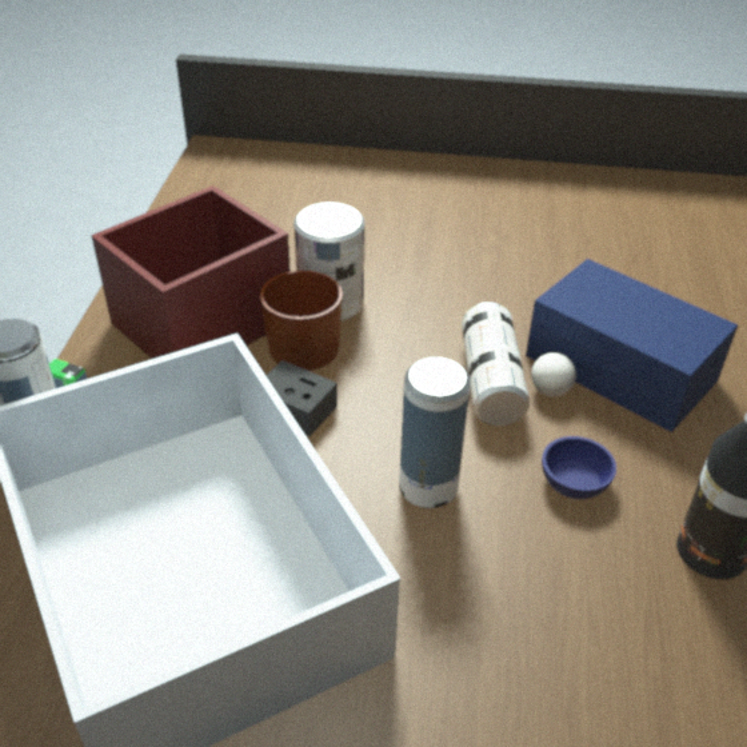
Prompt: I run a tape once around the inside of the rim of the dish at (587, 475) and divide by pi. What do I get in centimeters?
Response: 5.9 cm

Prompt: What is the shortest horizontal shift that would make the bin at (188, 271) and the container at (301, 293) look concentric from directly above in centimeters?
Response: 12.0 cm

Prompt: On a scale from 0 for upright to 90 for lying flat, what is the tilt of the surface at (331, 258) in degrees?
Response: 0°

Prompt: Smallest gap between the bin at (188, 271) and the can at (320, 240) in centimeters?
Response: 1.4 cm

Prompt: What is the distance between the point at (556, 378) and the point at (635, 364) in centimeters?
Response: 7.4 cm

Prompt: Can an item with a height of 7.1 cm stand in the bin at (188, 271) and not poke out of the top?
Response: Yes

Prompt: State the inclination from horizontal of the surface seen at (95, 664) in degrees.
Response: 0°

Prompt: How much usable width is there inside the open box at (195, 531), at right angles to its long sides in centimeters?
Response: 20.9 cm

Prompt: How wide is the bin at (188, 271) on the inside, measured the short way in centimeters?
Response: 11.5 cm

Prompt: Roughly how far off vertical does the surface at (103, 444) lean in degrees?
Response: 0°

